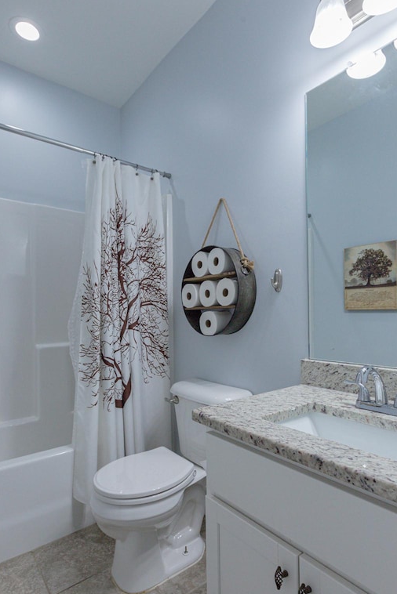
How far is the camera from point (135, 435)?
6.25 ft

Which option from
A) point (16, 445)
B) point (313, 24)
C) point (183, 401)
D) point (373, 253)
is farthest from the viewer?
point (16, 445)

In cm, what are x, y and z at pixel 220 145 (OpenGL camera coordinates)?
(11, 77, -185)

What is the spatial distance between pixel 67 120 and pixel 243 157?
157 centimetres

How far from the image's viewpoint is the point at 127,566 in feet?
4.61

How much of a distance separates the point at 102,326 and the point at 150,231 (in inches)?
24.2

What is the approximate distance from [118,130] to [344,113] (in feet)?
6.70

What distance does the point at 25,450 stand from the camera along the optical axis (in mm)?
2215

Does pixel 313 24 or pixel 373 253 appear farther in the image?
pixel 313 24

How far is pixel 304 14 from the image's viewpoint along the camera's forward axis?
4.80 ft

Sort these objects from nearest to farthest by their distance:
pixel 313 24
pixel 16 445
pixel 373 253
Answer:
pixel 373 253 → pixel 313 24 → pixel 16 445

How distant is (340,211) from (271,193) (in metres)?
0.37

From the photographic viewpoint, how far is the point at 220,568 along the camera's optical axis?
98 cm

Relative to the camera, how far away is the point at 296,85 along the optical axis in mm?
1471

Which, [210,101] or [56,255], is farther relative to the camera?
[56,255]

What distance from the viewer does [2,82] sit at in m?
2.35

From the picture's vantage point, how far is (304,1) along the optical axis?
1.46 m

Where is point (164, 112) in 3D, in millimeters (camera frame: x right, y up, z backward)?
(-214, 1157, -2294)

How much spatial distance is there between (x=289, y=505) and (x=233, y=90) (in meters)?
1.78

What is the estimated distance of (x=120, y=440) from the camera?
1851mm

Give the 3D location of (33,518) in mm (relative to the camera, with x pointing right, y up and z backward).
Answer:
(-783, -1054, -1647)

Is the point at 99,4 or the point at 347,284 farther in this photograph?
the point at 99,4

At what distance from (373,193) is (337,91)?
0.42m
